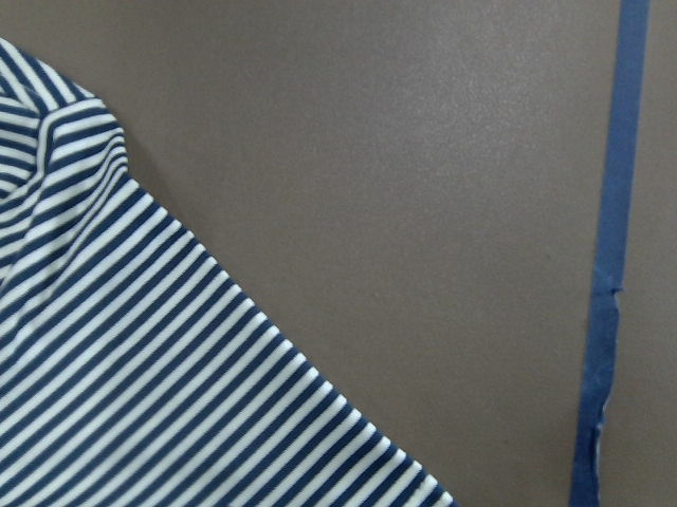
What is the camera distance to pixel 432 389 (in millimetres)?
161

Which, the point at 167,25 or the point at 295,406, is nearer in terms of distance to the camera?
the point at 295,406

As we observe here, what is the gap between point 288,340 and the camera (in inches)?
6.34

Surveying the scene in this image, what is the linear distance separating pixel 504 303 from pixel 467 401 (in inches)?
1.37

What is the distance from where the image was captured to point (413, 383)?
0.529 ft

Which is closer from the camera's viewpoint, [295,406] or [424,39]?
[295,406]

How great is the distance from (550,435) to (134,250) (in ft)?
0.491

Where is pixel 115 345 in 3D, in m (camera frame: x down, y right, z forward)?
(0.031, -0.073, 0.160)

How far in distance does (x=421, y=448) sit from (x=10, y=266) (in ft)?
0.484

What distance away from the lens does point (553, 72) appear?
175mm

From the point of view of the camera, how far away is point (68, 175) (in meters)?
0.163

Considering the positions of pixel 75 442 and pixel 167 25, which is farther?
pixel 167 25

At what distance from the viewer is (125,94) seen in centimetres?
17.7

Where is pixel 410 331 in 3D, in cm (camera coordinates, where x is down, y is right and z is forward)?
(2.7, 2.4, 16.4)

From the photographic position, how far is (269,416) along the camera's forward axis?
157 millimetres

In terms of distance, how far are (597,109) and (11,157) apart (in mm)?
205

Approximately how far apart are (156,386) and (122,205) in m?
0.061

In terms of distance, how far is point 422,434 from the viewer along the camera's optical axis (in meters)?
0.159

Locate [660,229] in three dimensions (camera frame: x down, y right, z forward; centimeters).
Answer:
(-0.8, 10.9, 16.6)

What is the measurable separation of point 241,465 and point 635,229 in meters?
0.152

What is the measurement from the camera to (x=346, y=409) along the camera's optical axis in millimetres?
157
